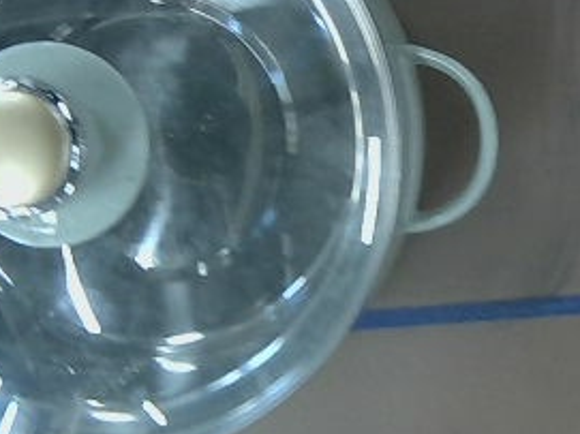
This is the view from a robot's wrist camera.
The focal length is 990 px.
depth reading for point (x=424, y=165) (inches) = 19.7
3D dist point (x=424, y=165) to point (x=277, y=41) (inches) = 5.5
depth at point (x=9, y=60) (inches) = 13.9
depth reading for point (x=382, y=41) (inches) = 14.7
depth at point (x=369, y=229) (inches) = 14.9
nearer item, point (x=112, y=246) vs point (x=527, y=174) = point (x=112, y=246)
